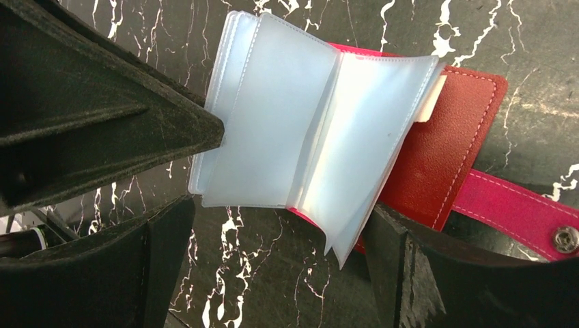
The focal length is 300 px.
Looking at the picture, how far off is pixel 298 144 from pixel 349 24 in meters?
0.075

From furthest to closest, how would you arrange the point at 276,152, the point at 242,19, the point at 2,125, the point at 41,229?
1. the point at 41,229
2. the point at 276,152
3. the point at 242,19
4. the point at 2,125

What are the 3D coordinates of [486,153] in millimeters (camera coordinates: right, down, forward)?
(90, -6, 134)

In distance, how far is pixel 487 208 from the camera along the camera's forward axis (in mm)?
127

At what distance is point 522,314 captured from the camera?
0.051 metres

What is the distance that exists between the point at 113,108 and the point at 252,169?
0.217 ft

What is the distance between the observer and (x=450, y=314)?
67 mm

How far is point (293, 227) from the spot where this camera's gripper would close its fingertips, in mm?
51

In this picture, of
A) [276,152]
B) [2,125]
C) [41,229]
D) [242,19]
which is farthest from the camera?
[41,229]

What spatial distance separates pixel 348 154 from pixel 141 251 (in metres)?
0.096

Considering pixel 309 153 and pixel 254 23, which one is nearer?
pixel 254 23

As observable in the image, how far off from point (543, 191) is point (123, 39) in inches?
13.70

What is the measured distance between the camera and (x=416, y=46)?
0.148 meters

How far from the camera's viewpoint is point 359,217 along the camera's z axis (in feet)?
0.427

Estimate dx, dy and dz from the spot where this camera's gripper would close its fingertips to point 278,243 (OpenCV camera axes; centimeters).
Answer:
(0.0, 3.5, 5.3)

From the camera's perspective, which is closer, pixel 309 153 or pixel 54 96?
pixel 54 96

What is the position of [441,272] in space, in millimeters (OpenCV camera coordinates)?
(36, 25, 70)

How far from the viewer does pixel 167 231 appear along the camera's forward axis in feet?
0.381

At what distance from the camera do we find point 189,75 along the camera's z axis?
241 millimetres

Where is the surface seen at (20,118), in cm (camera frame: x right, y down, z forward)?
(-8.9, -1.6, 9.7)

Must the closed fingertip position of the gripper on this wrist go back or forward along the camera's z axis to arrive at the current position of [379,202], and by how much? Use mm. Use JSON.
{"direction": "back", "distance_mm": 22}

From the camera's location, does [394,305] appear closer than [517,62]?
Yes

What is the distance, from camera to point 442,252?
0.074 meters

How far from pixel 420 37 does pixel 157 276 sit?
15.9 cm

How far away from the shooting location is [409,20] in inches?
5.86

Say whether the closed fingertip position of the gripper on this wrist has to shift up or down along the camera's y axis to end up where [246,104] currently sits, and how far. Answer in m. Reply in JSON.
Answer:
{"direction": "up", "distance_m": 0.046}
